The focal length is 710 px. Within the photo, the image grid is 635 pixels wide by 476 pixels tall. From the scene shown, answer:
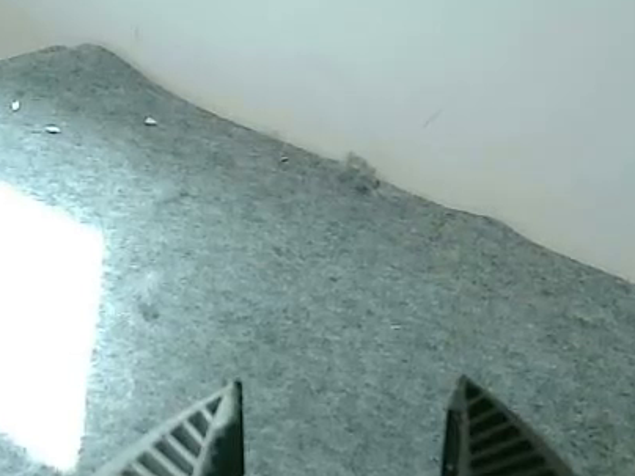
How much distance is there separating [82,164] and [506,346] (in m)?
0.29

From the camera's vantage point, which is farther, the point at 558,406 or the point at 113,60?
the point at 113,60

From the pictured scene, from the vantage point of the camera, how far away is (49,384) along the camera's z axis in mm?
305

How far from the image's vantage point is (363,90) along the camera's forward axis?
0.51 m

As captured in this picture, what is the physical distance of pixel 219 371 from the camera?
12.95 inches

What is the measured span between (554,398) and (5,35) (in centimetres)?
55.7

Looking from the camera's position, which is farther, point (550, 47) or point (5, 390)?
point (550, 47)

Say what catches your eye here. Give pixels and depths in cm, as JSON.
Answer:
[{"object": "grey mat", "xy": [289, 244], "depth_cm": 43.3}]

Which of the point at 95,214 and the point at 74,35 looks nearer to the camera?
the point at 95,214

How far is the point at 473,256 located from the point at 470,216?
5.1cm

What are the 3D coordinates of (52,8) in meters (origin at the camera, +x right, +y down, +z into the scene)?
(-0.221, -0.191, 0.609)

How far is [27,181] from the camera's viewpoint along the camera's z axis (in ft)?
1.44

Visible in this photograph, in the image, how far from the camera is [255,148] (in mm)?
532

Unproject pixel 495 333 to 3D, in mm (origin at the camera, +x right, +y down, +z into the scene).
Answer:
(100, 54, 393)

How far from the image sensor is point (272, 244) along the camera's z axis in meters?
0.43

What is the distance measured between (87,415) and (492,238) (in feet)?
0.96

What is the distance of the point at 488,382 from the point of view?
357 millimetres

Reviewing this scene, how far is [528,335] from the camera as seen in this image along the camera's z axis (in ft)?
1.30
